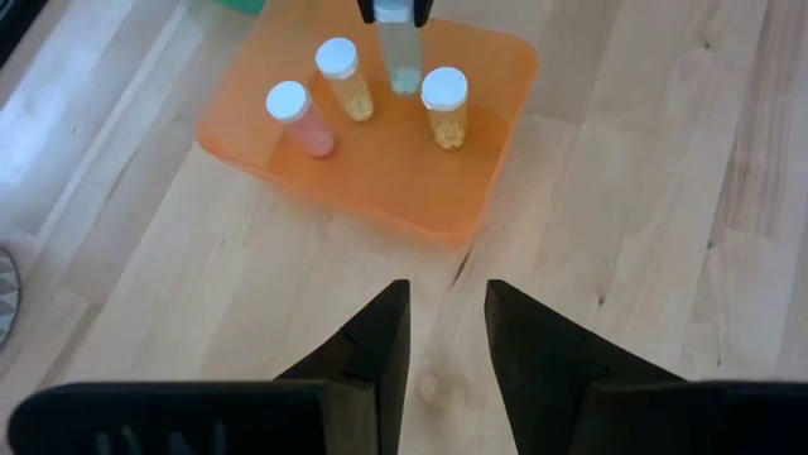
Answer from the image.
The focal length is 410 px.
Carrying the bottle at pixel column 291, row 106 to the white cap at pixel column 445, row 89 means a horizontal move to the right in the frame.
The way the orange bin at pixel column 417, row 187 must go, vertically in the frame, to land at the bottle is up.
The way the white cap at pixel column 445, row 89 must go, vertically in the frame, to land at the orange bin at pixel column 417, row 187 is down.
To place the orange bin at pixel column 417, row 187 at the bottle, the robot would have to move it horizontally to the left in the image.
